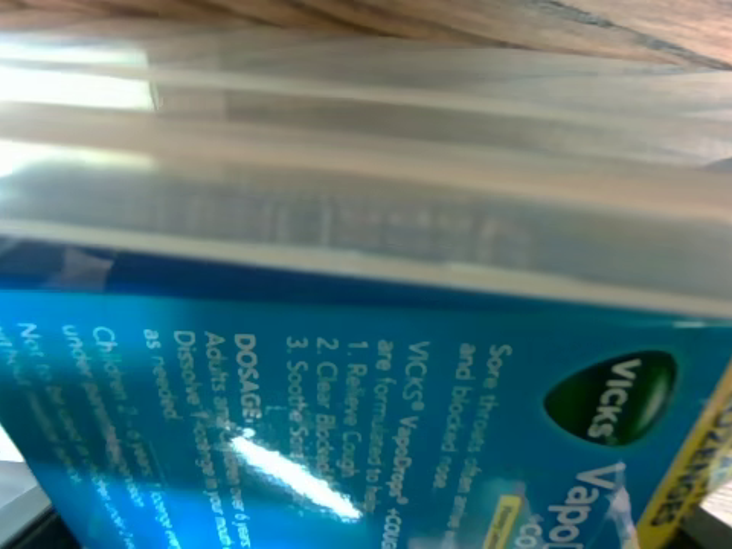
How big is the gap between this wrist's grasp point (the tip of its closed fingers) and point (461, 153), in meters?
0.078

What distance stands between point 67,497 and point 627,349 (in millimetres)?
68

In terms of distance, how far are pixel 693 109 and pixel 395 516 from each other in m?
0.114

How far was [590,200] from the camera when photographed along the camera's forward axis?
0.133 m

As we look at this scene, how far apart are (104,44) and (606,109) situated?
123mm

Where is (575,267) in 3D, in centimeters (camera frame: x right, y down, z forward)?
(6.0, -0.2, 14.4)

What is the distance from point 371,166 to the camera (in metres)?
0.132

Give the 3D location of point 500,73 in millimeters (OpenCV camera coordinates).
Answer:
(32, -48, 118)

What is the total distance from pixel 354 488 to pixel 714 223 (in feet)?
0.407

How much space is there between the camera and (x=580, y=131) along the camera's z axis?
123 mm

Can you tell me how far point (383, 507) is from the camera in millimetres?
64

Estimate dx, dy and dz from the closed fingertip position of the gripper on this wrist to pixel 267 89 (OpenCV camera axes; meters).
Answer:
(-0.022, -0.081, 0.030)

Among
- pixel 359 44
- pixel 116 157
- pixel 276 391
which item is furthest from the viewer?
pixel 116 157

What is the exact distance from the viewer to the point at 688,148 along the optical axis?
0.123 m

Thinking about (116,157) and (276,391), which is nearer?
(276,391)

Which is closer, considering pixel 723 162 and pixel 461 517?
pixel 461 517

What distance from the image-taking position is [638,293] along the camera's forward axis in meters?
0.143

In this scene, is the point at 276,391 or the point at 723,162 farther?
the point at 723,162

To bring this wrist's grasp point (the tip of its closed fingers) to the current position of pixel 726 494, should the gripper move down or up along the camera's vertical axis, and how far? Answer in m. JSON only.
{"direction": "down", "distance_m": 0.049}

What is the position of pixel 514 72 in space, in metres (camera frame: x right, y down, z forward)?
(0.035, -0.048, 0.117)

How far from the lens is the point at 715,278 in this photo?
0.140 metres

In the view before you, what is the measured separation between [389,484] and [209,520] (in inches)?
1.04

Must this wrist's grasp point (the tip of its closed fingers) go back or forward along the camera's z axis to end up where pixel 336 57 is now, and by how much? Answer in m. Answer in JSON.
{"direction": "forward", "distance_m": 0.023}

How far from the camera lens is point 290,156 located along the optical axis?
134 mm

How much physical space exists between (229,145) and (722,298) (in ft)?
0.477

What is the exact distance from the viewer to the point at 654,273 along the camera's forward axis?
142 mm

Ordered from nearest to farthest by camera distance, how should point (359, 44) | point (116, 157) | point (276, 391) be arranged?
point (276, 391)
point (359, 44)
point (116, 157)
